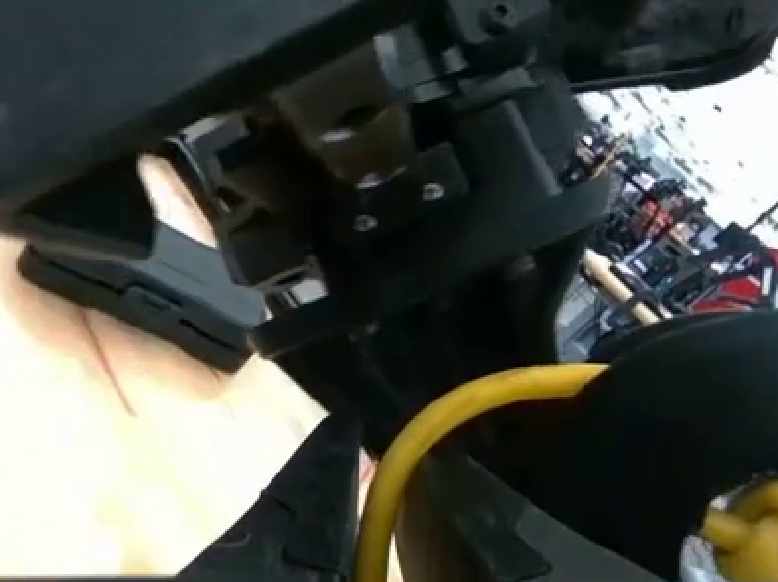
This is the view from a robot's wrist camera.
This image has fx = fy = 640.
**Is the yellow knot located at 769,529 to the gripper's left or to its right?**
Right

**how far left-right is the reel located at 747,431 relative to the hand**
Right by 5.4 cm

